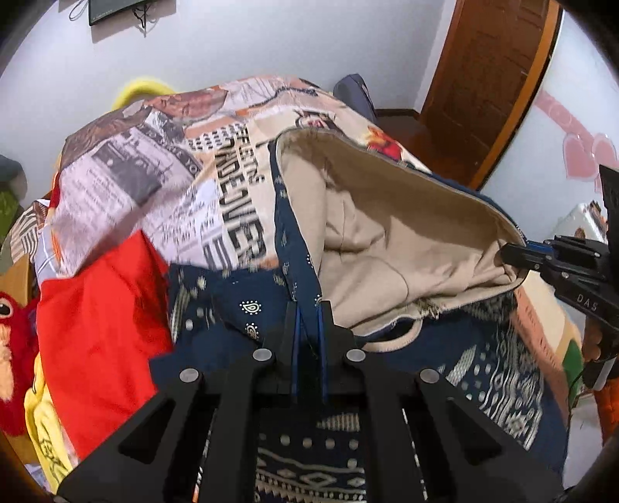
estimated 3D distance, the surface at (140, 173) to the surface at (430, 278): 424mm
estimated depth of the surface at (119, 328): 180mm
the surface at (430, 278) or the surface at (140, 173) farther away: the surface at (140, 173)
the surface at (141, 96) → the surface at (119, 328) length: 1151mm
camera range to the surface at (473, 118): 1269mm
